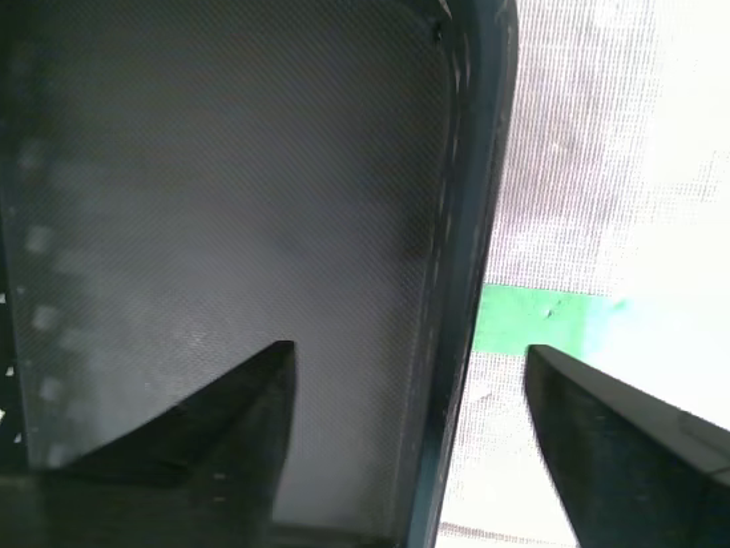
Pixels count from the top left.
the point at (327, 80) camera distance = 12.0 centimetres
viewer distance to the point at (91, 128) = 13.3 centimetres
the point at (25, 269) z distance from camera = 14.8 centimetres
camera depth of the point at (418, 128) = 12.0 centimetres
